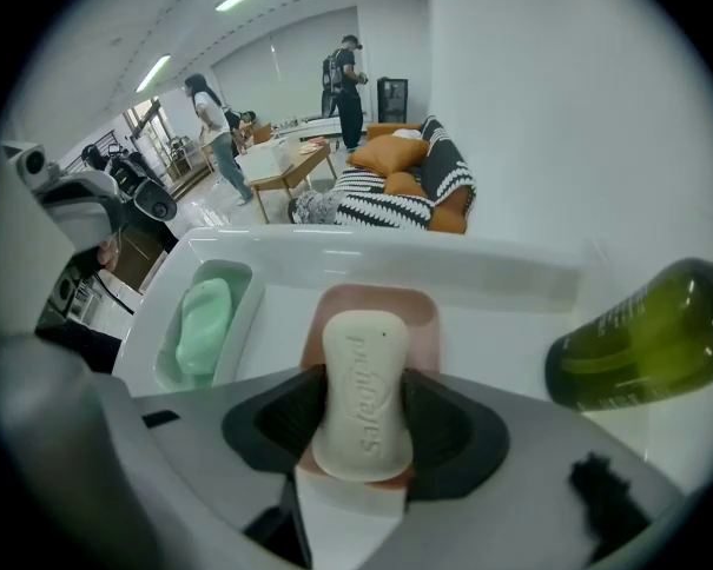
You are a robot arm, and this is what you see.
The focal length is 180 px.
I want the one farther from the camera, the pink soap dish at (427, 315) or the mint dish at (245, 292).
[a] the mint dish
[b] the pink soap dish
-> a
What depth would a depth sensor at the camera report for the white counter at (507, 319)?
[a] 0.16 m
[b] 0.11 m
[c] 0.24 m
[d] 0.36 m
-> b
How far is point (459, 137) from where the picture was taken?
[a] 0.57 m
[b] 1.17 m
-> a
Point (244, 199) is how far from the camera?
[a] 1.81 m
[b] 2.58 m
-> a
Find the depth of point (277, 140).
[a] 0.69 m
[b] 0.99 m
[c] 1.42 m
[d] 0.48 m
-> b
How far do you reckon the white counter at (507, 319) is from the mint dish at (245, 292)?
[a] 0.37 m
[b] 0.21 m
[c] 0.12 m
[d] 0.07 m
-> b
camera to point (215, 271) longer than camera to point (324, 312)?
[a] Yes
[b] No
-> a
